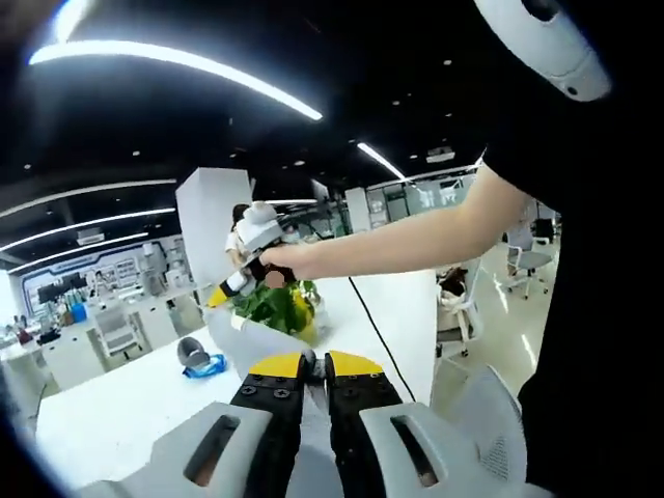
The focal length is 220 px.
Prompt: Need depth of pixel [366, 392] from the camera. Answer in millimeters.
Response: 70 mm

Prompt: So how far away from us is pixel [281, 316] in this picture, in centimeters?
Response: 70.0 cm

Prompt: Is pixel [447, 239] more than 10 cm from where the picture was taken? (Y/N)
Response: Y

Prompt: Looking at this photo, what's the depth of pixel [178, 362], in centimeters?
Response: 69.2 cm

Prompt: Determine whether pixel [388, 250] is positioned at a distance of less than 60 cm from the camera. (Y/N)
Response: Y

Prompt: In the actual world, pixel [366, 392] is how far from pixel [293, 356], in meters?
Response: 0.045 m

